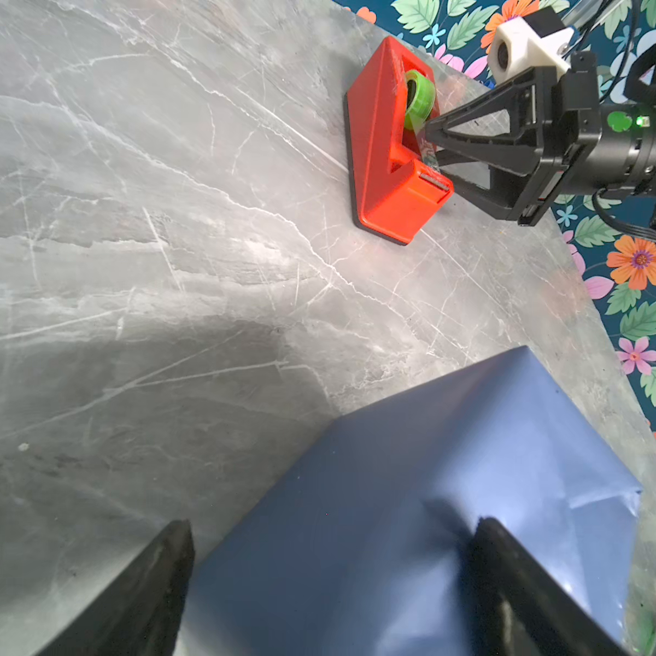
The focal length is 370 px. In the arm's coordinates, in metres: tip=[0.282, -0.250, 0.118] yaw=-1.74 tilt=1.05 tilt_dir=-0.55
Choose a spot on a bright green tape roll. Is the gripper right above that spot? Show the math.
Bright green tape roll: pixel (419, 87)
Spot straight below the gripper: (205, 539)
Gap right in the picture ≈ 0.105 m
Gap up in the picture ≈ 0.307 m
Picture right, in the arm's axes = (cos(yaw), sin(yaw)) = (cos(-1.74), sin(-1.74)) = (-0.168, -0.986)
Picture up, in the arm's axes = (-sin(yaw), cos(yaw)) = (0.986, -0.168)
Move = gap right · picture right + gap up · picture up = 0.105 · (-0.168, -0.986) + 0.307 · (0.986, -0.168) = (0.285, -0.155) m
Target = tip + move = (0.282, -0.250) + (0.285, -0.155) = (0.567, -0.405) m
Distance to move = √(0.285² + (-0.155)²) = 0.324 m
Lined up (within 0.02 m)? 0.324 ≥ 0.02, so no
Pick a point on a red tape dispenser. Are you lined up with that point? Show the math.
Red tape dispenser: pixel (401, 189)
Spot straight below the gripper: (205, 539)
Gap right in the picture ≈ 0.100 m
Gap up in the picture ≈ 0.222 m
Picture right, in the arm's axes = (cos(yaw), sin(yaw)) = (cos(-1.74), sin(-1.74)) = (-0.168, -0.986)
Picture up, in the arm's axes = (-sin(yaw), cos(yaw)) = (0.986, -0.168)
Move = gap right · picture right + gap up · picture up = 0.100 · (-0.168, -0.986) + 0.222 · (0.986, -0.168) = (0.202, -0.136) m
Target = tip + move = (0.282, -0.250) + (0.202, -0.136) = (0.484, -0.386) m
Distance to move = √(0.202² + (-0.136)²) = 0.244 m
Lined up (within 0.02 m)? 0.244 ≥ 0.02, so no
